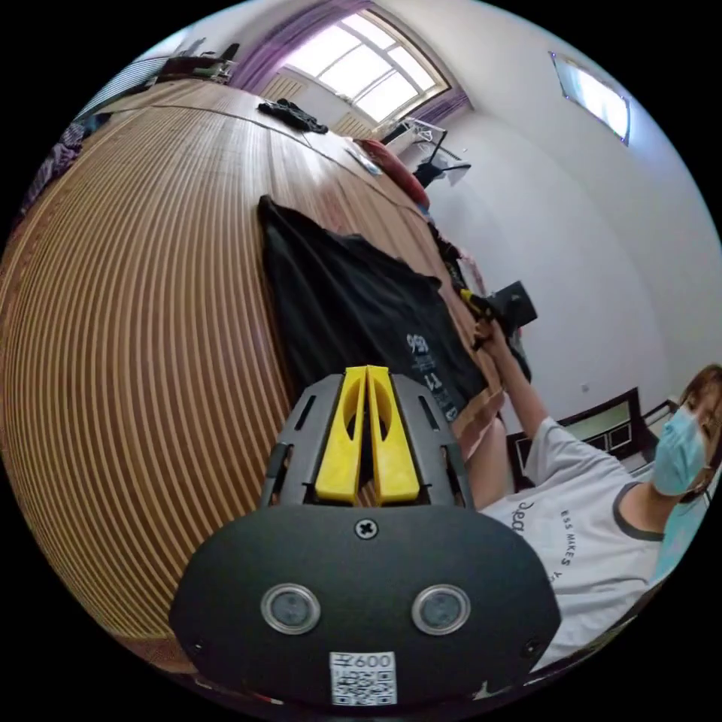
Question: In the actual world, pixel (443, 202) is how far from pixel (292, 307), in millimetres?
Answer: about 5139 mm

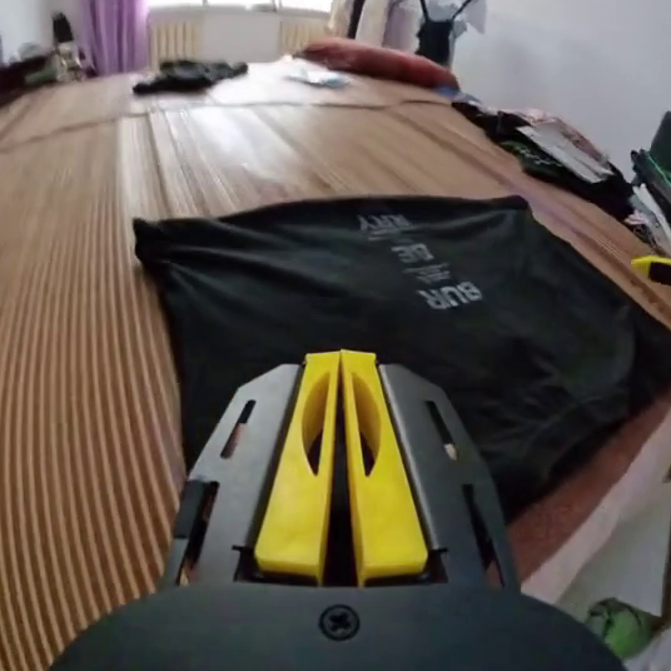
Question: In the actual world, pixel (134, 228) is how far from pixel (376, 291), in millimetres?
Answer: about 448 mm

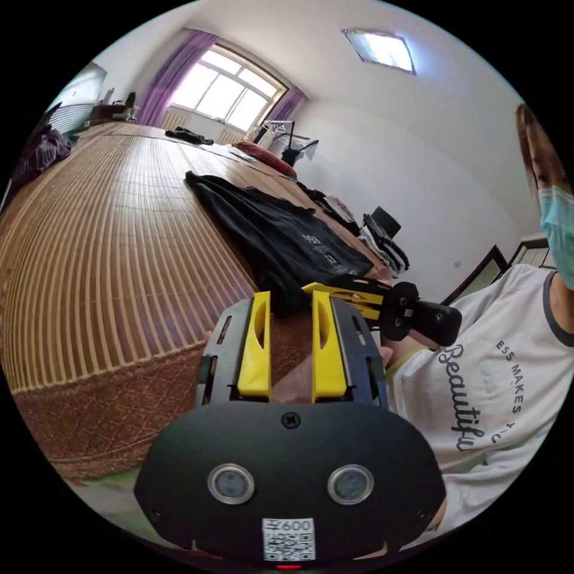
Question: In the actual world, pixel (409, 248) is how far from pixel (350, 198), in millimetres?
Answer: about 1921 mm

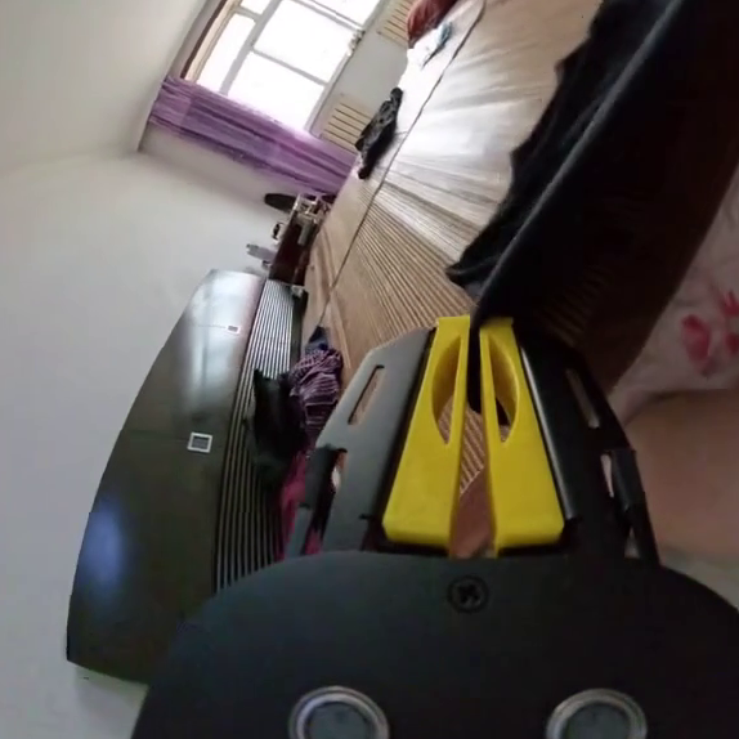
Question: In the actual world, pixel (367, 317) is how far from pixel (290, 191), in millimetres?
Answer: about 4705 mm

